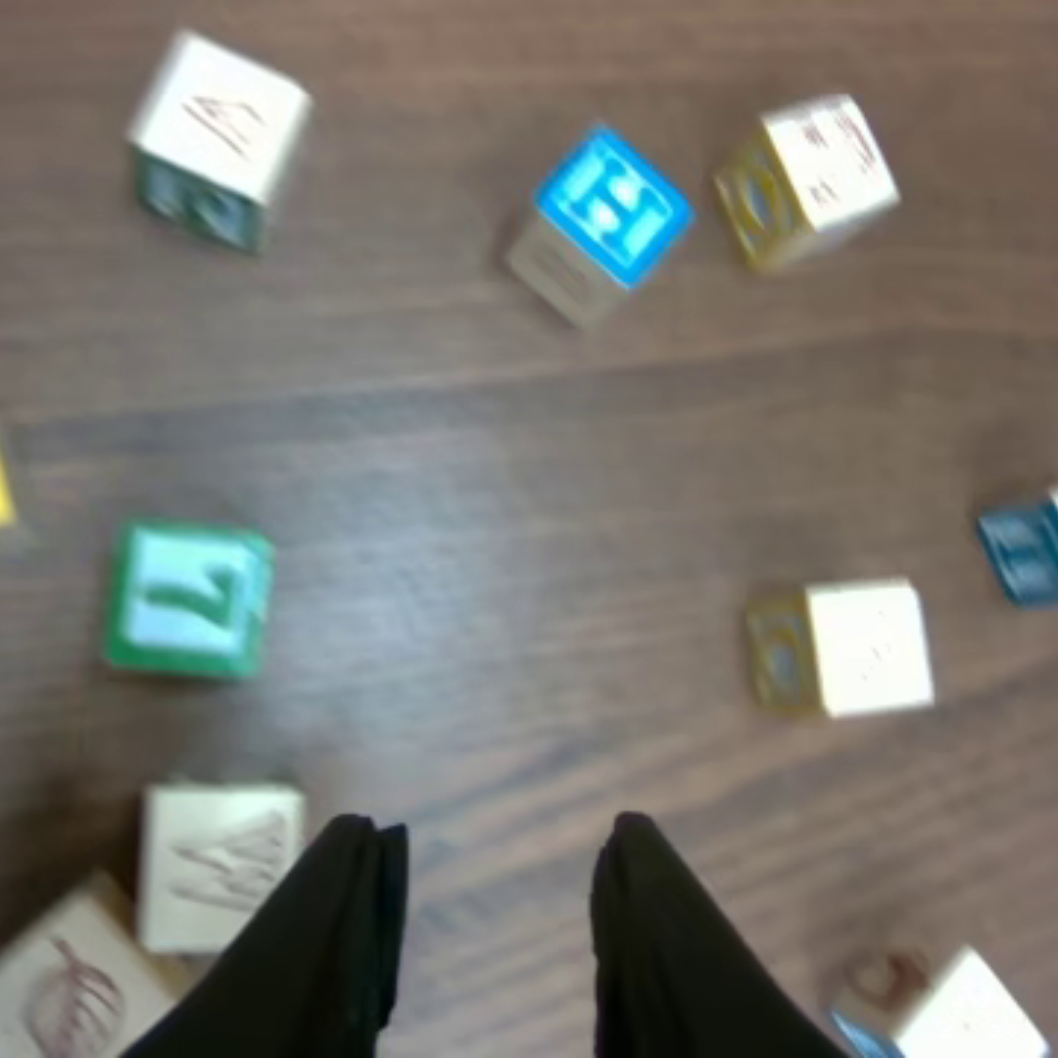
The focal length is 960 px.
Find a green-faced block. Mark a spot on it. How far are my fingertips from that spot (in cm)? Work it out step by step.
Where the fingertips would meet: pixel (457, 869), depth: about 9.5 cm
Green-faced block: pixel (186, 621), depth: about 19.1 cm
Forward = object depth - fingertip depth = 19.1 - 9.5 = 9.6 cm
Right of the fingertips: about -5.5 cm
Down from the fingertips: about -1.6 cm
Distance = sqrt(forward^2 + right^2 + down^2) = sqrt(9.6^2 + (-5.5)^2 + (-1.6)^2) = 11.2 cm
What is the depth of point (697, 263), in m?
0.270
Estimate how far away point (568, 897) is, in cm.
23.4
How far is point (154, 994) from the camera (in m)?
0.182
